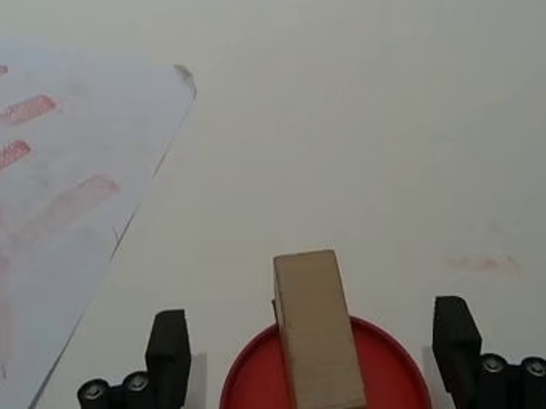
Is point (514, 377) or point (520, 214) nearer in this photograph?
point (514, 377)

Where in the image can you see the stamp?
[315, 346]

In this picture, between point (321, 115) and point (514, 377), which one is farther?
point (321, 115)

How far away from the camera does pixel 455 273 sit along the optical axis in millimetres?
227

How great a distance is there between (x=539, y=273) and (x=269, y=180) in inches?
4.30

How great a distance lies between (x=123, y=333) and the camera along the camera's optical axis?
20.8 centimetres

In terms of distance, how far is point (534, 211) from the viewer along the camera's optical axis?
24.1cm

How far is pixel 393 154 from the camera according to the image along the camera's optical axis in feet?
0.83

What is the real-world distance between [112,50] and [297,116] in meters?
0.09

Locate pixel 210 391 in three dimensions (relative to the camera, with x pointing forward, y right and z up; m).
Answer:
(0.199, -0.020, -0.059)

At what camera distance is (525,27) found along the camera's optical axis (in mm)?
295

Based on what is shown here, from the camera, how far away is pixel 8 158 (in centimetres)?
24.6

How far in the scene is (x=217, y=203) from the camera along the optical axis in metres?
0.24

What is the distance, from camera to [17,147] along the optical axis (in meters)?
0.25

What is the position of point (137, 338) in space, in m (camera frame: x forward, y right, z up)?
(0.207, -0.045, -0.044)

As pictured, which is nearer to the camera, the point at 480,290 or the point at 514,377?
the point at 514,377

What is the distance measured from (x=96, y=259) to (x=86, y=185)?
0.03 m

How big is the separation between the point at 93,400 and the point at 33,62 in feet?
0.59
